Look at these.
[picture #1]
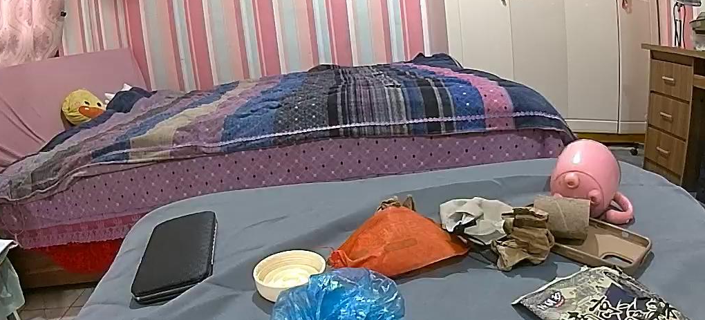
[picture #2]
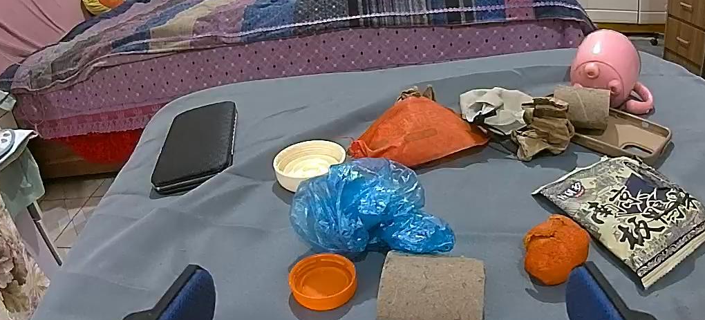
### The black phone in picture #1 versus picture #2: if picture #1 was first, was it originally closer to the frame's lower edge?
yes

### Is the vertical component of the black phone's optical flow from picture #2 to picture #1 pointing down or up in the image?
down

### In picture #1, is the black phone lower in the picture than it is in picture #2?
yes

